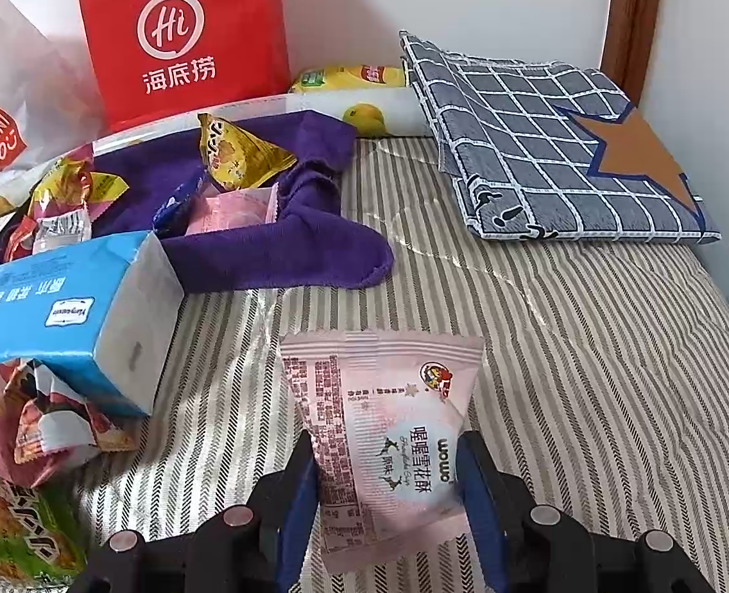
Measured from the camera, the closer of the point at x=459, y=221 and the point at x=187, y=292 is the point at x=187, y=292.
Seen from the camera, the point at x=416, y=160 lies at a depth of thirty-six centimetres.
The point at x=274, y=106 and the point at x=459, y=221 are twenty-three centimetres apart.
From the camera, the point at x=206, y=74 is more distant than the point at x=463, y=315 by sixteen centimetres.
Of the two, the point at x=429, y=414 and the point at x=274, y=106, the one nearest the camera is the point at x=429, y=414.
